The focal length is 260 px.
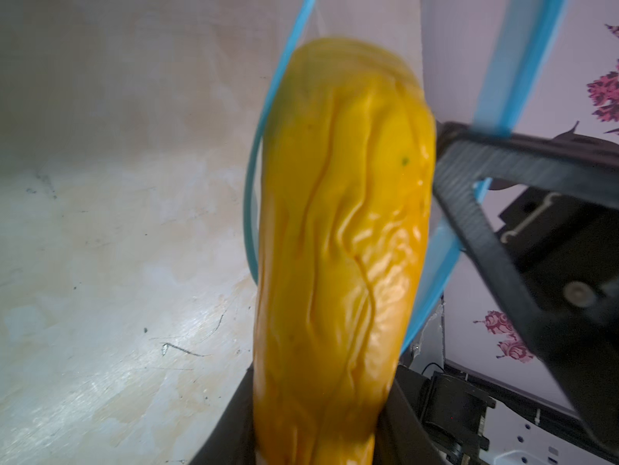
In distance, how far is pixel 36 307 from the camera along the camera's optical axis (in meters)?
0.142

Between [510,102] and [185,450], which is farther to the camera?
[185,450]

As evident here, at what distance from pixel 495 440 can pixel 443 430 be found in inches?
2.24

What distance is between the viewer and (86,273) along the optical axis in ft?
0.509

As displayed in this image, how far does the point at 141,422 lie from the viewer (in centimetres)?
18.7

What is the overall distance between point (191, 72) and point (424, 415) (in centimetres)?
46.3

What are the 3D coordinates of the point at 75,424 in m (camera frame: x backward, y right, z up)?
(-0.160, -0.139, -0.106)

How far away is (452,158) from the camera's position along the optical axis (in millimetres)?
74

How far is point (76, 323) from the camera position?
155mm

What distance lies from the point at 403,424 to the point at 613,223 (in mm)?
88

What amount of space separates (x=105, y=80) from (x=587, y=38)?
2.030 ft

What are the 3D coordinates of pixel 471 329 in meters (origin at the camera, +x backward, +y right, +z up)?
(-0.662, 0.410, -0.229)

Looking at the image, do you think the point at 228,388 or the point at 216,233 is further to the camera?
the point at 228,388

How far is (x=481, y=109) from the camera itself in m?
0.074

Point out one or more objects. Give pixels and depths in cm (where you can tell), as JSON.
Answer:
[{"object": "carrot", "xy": [337, 241]}, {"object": "blue strip", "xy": [515, 61], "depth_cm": 6.5}]

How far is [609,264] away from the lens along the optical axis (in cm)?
7.9

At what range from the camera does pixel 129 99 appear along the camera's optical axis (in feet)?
0.524

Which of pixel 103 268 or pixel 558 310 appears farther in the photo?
pixel 103 268
